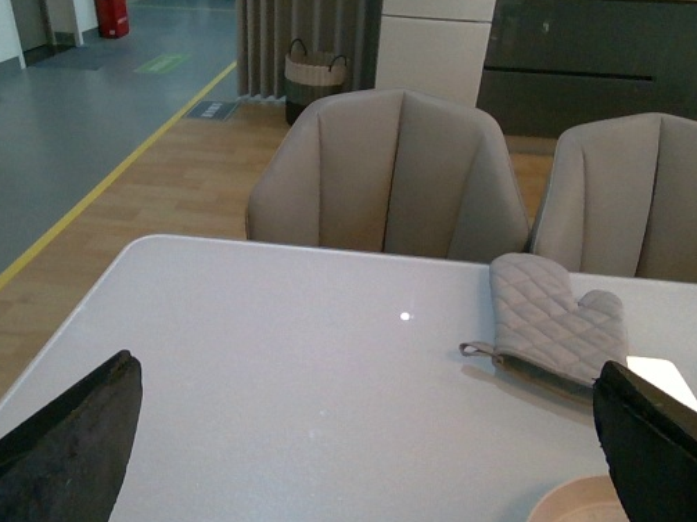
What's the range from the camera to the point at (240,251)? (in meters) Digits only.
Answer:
0.83
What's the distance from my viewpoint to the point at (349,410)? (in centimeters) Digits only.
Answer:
55
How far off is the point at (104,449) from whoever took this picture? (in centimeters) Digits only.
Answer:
8
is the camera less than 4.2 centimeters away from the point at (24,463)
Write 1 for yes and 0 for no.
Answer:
0
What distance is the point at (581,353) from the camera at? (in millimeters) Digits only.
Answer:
594
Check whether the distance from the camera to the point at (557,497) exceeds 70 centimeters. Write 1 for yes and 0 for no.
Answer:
0
